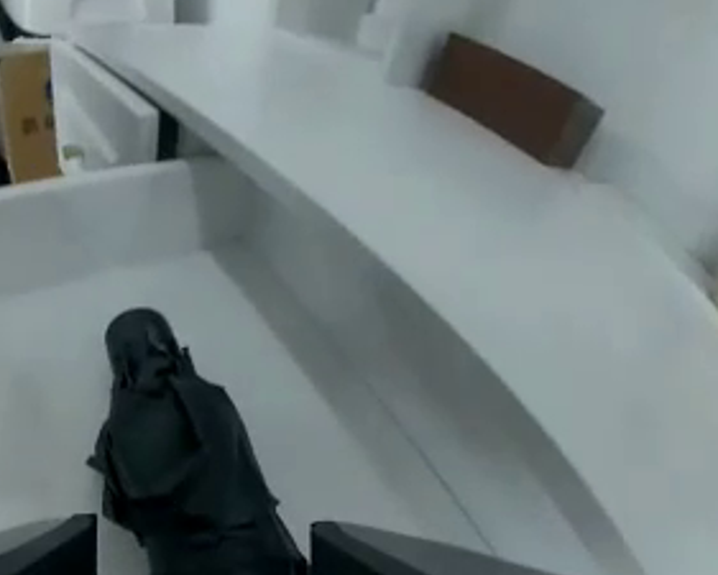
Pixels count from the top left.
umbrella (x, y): (198, 540)
